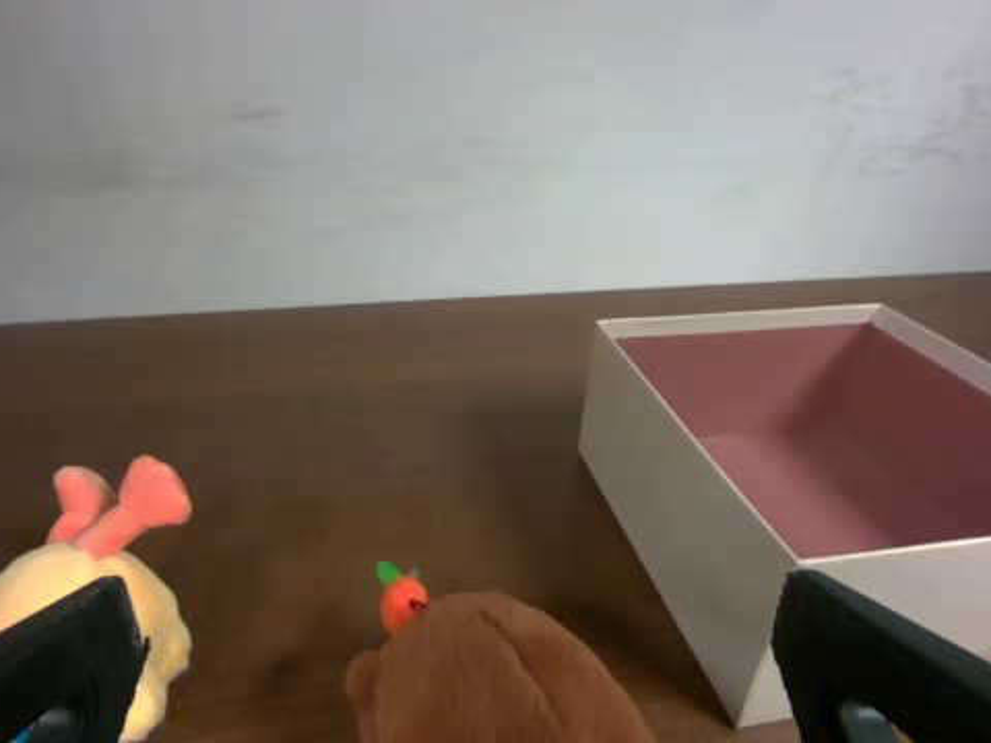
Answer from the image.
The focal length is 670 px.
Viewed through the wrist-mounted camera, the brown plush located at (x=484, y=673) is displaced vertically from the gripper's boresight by 0.086 m down.
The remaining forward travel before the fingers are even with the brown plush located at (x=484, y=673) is 0.061 m.
